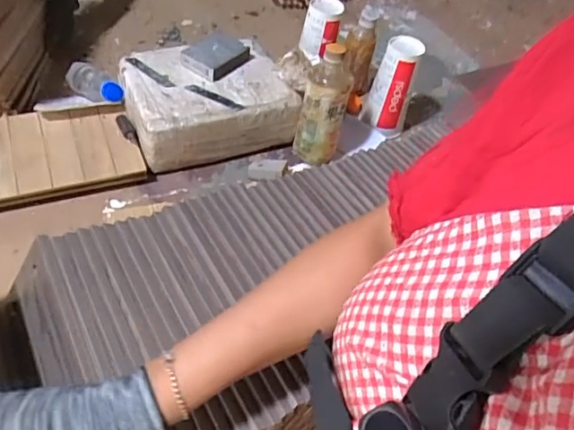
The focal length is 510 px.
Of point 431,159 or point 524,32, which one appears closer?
point 431,159

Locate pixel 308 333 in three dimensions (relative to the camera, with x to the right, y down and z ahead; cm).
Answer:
(1.8, 9.5, 40.7)

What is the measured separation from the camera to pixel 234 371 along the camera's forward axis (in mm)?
398

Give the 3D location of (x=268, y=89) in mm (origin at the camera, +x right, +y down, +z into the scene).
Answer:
(-31, -211, 848)

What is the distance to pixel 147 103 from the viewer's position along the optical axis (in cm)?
77.6

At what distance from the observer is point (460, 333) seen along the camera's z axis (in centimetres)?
21.8

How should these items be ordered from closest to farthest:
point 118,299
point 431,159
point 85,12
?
point 431,159, point 118,299, point 85,12

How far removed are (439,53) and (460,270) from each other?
1.035 m

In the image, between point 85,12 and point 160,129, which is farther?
point 85,12

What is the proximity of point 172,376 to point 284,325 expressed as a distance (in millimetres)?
94

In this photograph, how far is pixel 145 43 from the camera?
1.071 metres

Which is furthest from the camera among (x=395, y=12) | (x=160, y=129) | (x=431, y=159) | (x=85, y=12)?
(x=395, y=12)

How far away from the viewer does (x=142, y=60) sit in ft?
2.779

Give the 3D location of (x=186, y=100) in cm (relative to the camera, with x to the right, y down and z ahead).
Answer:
(-15.8, -18.0, 79.9)

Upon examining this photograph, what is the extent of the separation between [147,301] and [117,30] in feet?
2.384

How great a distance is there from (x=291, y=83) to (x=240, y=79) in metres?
0.086

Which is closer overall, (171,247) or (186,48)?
(171,247)

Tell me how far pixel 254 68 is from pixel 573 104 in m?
0.701

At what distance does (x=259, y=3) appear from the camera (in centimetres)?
119.8

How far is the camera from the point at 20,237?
0.705 m

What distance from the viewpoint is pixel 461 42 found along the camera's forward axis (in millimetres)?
1221

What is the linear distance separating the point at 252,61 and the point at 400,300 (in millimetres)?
696

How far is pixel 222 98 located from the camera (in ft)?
2.672
